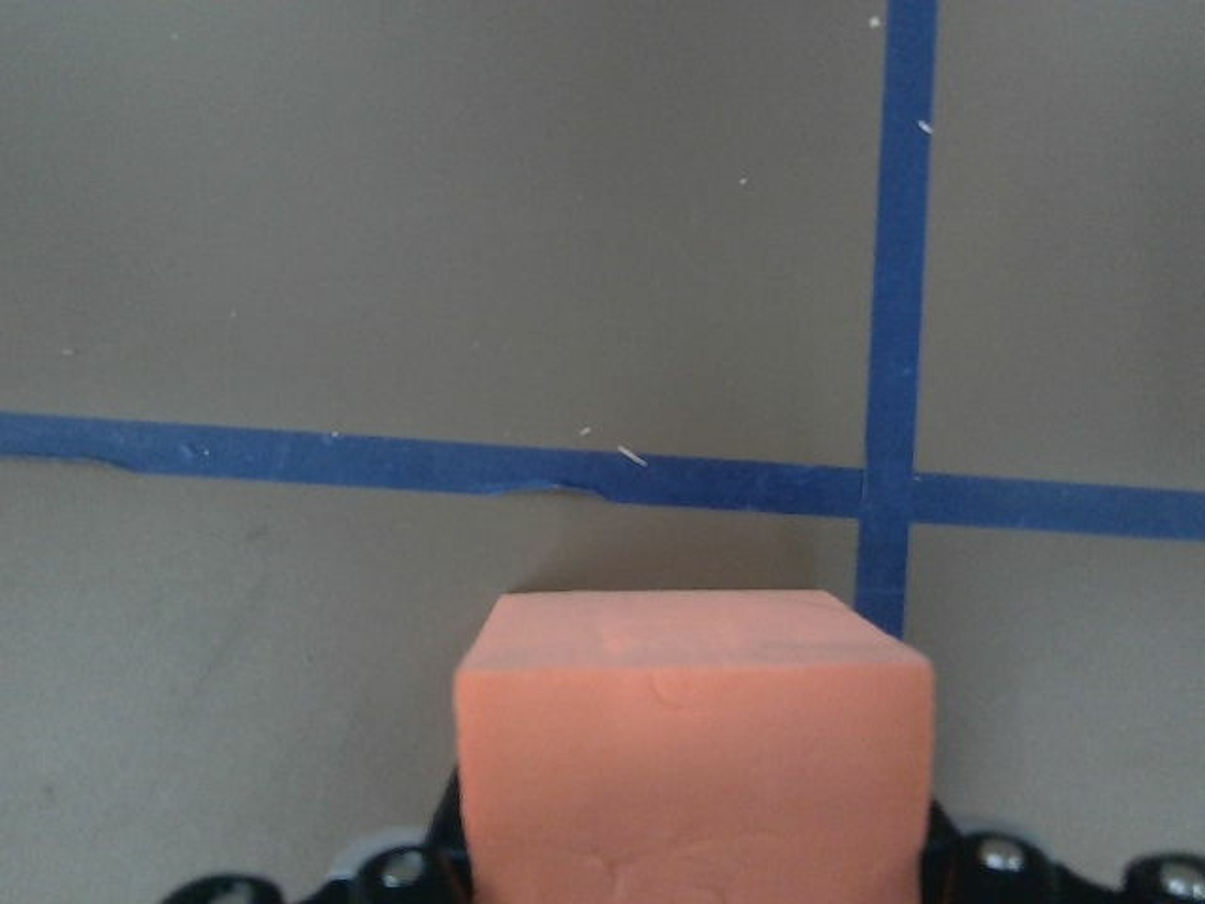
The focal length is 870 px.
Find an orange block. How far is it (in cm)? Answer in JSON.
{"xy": [708, 744], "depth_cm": 11.0}
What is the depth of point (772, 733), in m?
0.110
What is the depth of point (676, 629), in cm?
13.3
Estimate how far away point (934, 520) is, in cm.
17.0
